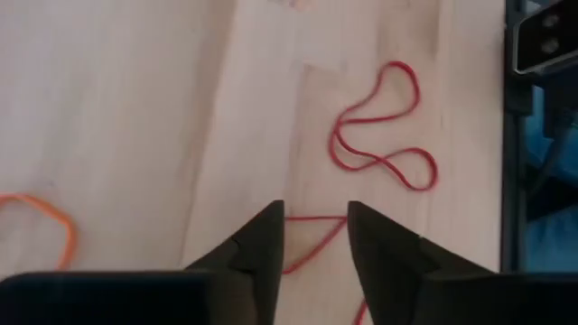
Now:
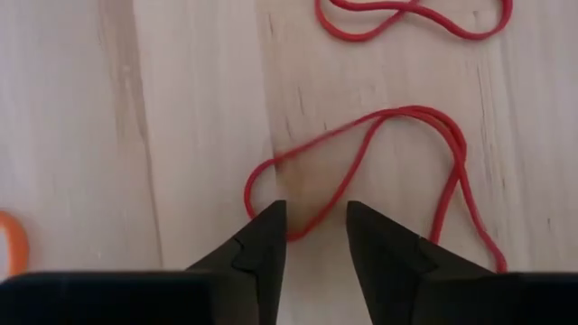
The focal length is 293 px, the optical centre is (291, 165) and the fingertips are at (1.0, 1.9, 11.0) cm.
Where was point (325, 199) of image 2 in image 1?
[309, 249]
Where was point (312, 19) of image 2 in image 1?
[325, 149]
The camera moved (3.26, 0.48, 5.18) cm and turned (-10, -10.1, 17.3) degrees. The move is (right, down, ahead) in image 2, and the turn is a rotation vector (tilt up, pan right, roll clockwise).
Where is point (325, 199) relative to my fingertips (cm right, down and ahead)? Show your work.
Same point in image 1: (309, 249)
Lens distortion: small
With the camera's turn undone = (309, 249) rotated by (10, 10.1, -17.3) degrees = (377, 181)
Parallax in x = 377 − 325 = 52 px
Pixels from centre = 377 − 291 = 86 px
Depth = (focal length × move right − pixels from centre × move ahead) ÷ parallax = (293 × 3.26 − 86 × 5.18) ÷ 52 = (955.18 − 445.48) ÷ 52 = 509.7 ÷ 52 = 9.8 cm
Right of the camera = (x − centre x) × depth ÷ focal length = (325 − 291) × 9.8 ÷ 293 = 1.1 cm
Down from the camera = (y − centre y) × depth ÷ focal length = (199 − 165) × 9.8 ÷ 293 = 1.1 cm
From the fingertips = (right, down, depth) − fingertips = (1.1, 1.1, 9.8) − (1.0, 1.9, 11.0) = (0.1, -0.8, -1.2) cm
Would closing now pinch that exact spot? maybe
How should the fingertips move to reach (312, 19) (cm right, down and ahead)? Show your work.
Same point in image 1: (325, 149)
Lens distortion: small
With the camera's turn undone = (325, 149) rotated by (10, 10.1, -17.3) degrees = (365, 78)
Parallax in y = 78 − 19 = 59 px
Pixels from centre = 78 − 165 = -87 px
Depth = (focal length × move down − pixels from centre × move ahead) ÷ parallax = (293 × 0.48 − (-87) × 5.18) ÷ 59 = (140.64 − (-450.66)) ÷ 59 = 591.3 ÷ 59 = 10.0 cm
Right of the camera = (x − centre x) × depth ÷ focal length = (312 − 291) × 10.0 ÷ 293 = 0.7 cm
Down from the camera = (y − centre y) × depth ÷ focal length = (19 − 165) × 10.0 ÷ 293 = -5.0 cm
From the fingertips = (right, down, depth) − fingertips = (0.7, -5.0, 10.0) − (1.0, 1.9, 11.0) = (-0.3, -6.9, -1.0) cm
Would closing now pinch that exact spot? no
